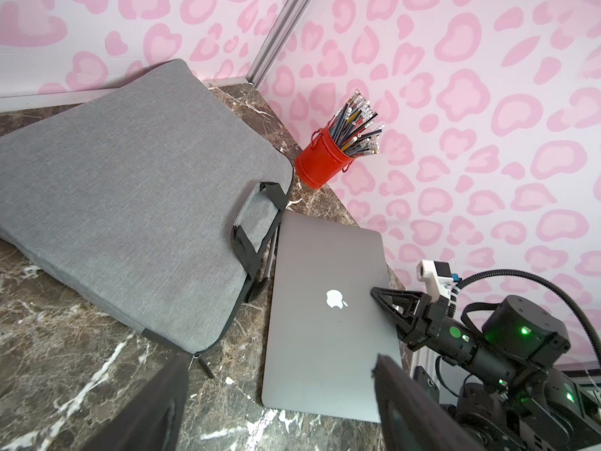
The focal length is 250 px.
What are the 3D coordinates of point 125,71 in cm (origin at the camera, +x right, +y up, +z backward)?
(-29.0, 23.9, -39.4)

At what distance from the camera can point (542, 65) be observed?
0.472 meters

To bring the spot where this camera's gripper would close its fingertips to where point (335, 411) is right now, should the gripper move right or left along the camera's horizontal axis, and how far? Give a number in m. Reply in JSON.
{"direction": "right", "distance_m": 0.055}

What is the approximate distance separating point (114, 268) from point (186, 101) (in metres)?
0.296

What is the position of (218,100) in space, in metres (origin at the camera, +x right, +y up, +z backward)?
(-0.162, 0.227, -0.480)

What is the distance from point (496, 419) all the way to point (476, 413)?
2.7 cm

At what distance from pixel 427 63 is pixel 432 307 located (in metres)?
0.447

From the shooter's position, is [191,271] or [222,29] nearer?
[191,271]

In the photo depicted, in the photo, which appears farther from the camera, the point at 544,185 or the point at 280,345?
the point at 544,185

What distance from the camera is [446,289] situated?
0.426 m

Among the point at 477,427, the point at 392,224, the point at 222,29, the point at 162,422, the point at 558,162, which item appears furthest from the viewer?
the point at 392,224

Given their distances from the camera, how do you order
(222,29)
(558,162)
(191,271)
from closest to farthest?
1. (191,271)
2. (222,29)
3. (558,162)

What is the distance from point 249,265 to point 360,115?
14.25 inches

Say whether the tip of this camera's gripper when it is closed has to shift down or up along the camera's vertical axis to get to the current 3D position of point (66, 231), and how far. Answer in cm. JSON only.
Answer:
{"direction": "up", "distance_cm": 4.4}

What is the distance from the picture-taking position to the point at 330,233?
504 mm

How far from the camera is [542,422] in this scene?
33.3cm

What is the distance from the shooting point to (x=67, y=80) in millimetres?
334

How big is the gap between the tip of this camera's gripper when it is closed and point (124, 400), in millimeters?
248

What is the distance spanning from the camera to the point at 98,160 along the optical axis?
0.951 ft

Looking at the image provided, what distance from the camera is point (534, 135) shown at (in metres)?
0.511

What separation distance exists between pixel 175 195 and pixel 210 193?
5.3cm

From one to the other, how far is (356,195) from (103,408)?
64.5 cm

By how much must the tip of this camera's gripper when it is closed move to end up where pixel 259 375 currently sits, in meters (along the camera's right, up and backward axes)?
(-0.049, -0.140, -0.244)

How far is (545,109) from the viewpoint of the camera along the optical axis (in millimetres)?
492

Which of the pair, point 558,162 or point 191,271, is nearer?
point 191,271

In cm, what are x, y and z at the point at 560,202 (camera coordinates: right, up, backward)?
(50.4, 4.2, -53.6)

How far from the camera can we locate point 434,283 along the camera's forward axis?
17.30 inches
